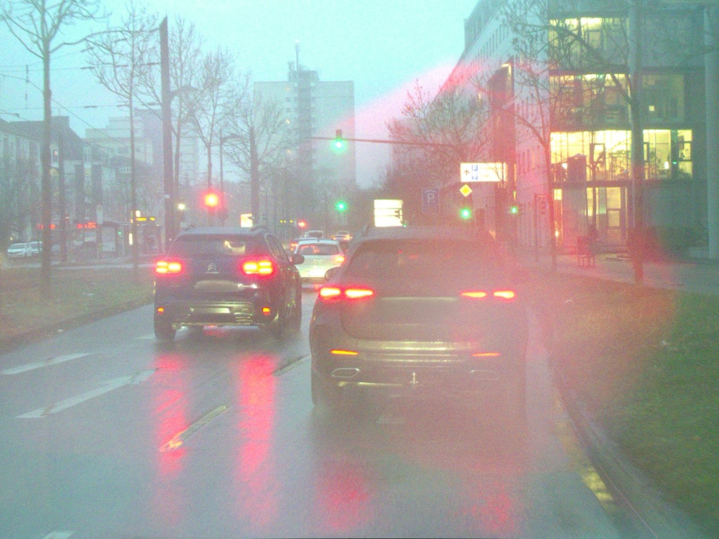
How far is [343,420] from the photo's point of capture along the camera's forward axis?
12.3 metres

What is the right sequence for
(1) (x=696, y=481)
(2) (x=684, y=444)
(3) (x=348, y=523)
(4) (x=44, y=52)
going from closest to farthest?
(1) (x=696, y=481) → (2) (x=684, y=444) → (3) (x=348, y=523) → (4) (x=44, y=52)

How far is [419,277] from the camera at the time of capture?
12.3m

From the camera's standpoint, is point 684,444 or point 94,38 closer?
point 684,444

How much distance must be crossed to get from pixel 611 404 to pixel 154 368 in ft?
32.6

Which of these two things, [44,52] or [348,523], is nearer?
[348,523]

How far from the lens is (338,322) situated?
40.3 ft

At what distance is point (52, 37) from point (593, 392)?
20836 mm

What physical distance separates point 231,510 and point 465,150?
181 ft

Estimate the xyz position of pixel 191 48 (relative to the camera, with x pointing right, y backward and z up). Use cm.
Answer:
(-617, -5644, 803)

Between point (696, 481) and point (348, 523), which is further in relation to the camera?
point (348, 523)

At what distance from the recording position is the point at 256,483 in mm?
12165

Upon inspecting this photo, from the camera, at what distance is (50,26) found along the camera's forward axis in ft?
101

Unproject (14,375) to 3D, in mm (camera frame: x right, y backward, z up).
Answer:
(-3699, -16547, -1131)

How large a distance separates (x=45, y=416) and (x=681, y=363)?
6.07 metres

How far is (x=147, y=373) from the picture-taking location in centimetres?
2105

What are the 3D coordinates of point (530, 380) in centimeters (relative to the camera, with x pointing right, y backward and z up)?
(136, -1222, -88)

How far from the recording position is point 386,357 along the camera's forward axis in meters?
12.3

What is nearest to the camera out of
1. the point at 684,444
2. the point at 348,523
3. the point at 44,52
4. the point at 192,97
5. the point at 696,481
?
the point at 696,481

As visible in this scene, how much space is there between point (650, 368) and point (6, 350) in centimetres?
925

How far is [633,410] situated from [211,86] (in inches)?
1815

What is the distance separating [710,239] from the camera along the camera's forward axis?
216 ft

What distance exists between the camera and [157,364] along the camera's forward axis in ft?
69.2
